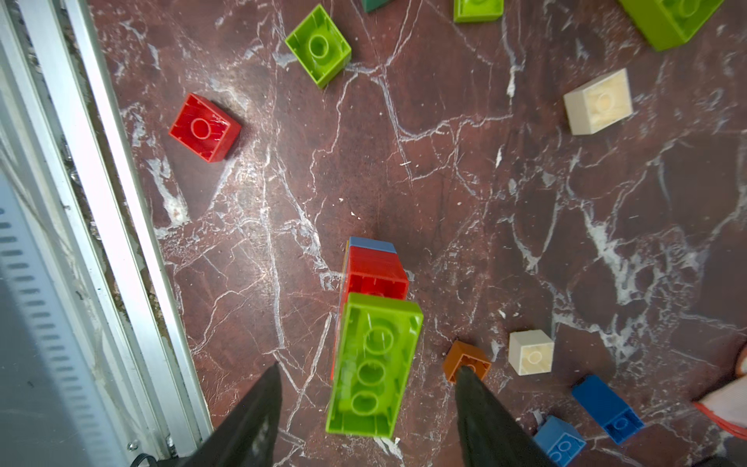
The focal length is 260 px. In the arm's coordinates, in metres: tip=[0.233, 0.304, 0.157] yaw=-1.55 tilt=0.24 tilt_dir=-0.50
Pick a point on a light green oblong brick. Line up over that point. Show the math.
Light green oblong brick: pixel (374, 363)
Spot straight below the gripper: (363, 343)
Offset right in the picture ≈ 0.005 m
Offset up in the picture ≈ -0.009 m
Picture right, in the arm's axes = (cos(yaw), sin(yaw)) = (cos(-1.55), sin(-1.55)) = (0.021, -1.000)
Picture up, in the arm's axes = (-sin(yaw), cos(yaw)) = (1.000, 0.021)
Move = offset right * picture right + offset up * picture up = 0.005 * (0.021, -1.000) + (-0.009) * (1.000, 0.021) = (-0.009, -0.005) m
Goal = tip + move = (0.233, 0.304) + (-0.009, -0.005) = (0.224, 0.299) m
Length of the move = sqrt((-0.009)^2 + (-0.005)^2) = 0.010 m
Already lined up (within 0.02 m)? 0.010 < 0.02, so yes
